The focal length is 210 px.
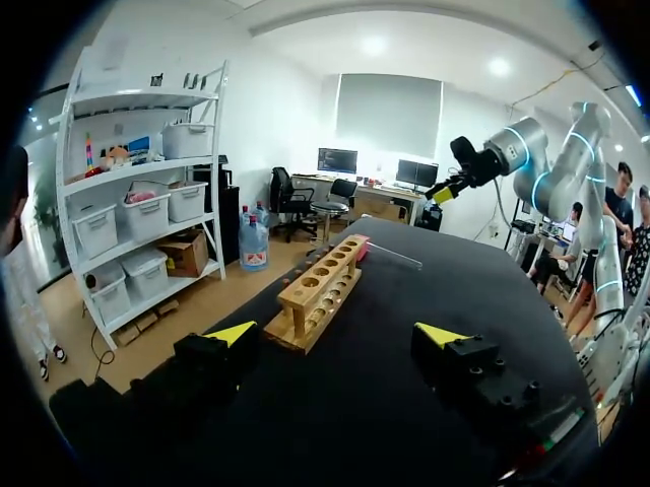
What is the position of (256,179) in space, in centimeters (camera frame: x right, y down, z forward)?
(-91.3, -80.2, 228.7)

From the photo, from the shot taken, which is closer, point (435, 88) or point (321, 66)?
point (435, 88)

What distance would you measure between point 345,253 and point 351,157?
2.66 meters

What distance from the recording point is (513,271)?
54.9cm

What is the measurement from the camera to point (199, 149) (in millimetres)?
1110

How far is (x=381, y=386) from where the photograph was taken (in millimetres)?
212

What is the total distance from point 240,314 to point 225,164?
2038mm

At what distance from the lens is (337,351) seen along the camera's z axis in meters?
0.26

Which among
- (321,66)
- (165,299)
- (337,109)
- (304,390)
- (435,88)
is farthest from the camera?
(337,109)

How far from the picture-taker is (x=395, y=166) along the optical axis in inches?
104.10

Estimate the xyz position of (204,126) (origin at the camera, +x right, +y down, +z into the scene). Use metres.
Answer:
(-0.852, -0.796, 1.042)

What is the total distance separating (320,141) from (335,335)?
3211mm

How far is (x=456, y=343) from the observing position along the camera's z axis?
0.07m

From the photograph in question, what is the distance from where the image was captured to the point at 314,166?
308.6 centimetres

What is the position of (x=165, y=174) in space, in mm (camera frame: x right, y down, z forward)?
(-1378, -601, 1254)

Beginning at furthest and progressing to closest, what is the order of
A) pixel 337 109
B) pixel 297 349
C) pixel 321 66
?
pixel 337 109
pixel 321 66
pixel 297 349

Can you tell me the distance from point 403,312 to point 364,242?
0.505 ft

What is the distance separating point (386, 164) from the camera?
2.69 meters

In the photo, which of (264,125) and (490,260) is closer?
(490,260)

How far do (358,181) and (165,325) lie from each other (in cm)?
263.0

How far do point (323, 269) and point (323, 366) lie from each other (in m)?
0.13

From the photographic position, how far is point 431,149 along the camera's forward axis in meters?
2.35

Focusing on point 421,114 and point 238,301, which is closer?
point 238,301
